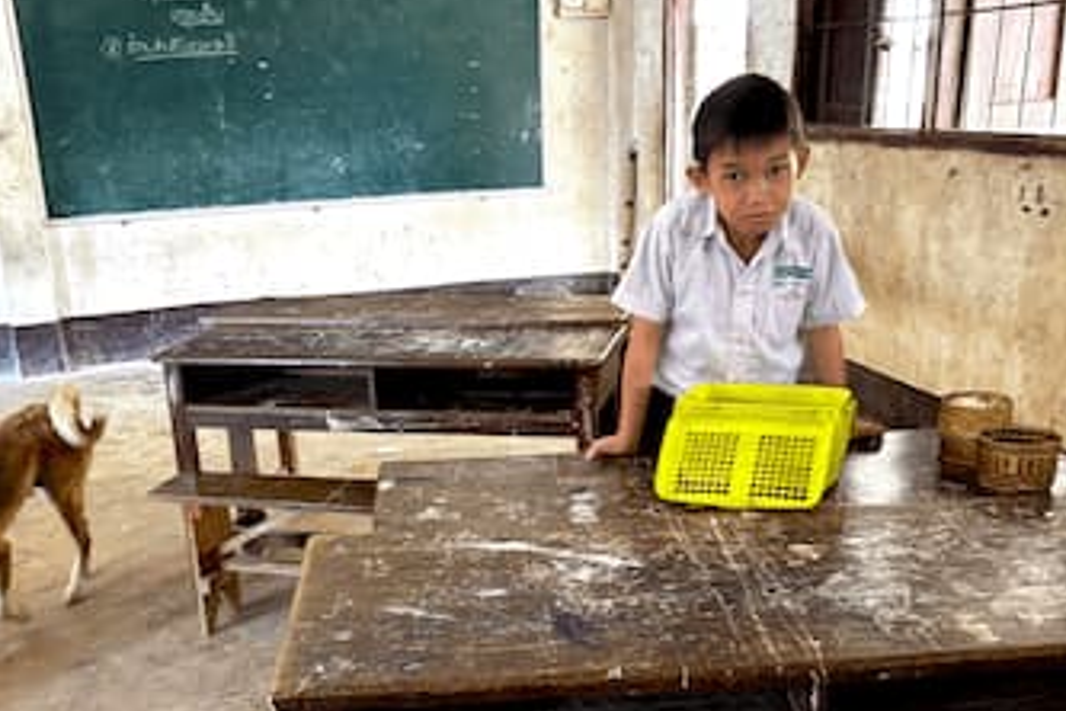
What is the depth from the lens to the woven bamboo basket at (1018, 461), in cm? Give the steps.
Edges: (976, 459), (1059, 459)
True span across the line of sight: about 13.4 cm
Span in pixels = 1059 - 976 = 83 px
Focal length: about 1130 px
Distance from the camera = focal length * true span / span in pixels = 1130 * 13.4 / 83 = 182.4 cm
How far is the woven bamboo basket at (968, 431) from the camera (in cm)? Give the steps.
Edges: (971, 390), (971, 484)
True span across the line of sight: about 15.8 cm
Span in pixels = 484 - 390 = 94 px
Distance from the camera = focal length * true span / span in pixels = 1130 * 15.8 / 94 = 189.9 cm
